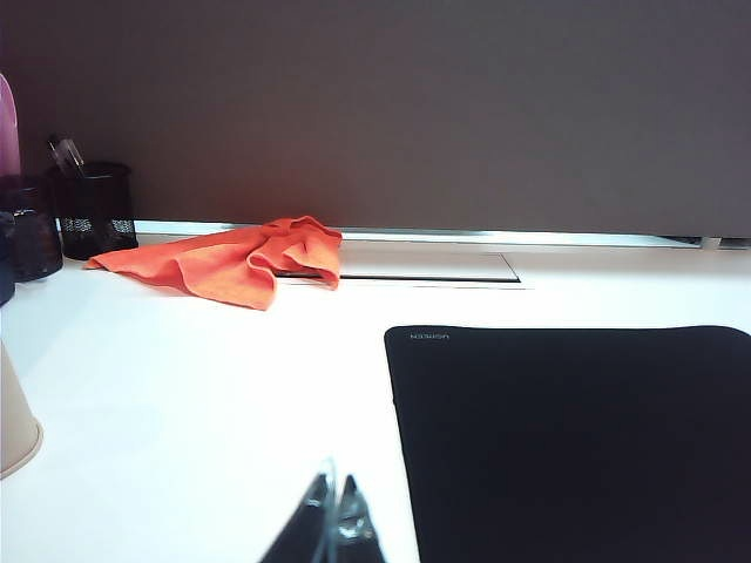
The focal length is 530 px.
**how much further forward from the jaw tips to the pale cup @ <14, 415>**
180 millimetres

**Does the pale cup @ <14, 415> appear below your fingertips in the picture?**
no

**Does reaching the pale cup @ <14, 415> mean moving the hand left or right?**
left

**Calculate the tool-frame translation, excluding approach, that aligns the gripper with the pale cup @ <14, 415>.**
220 millimetres left, 150 millimetres down

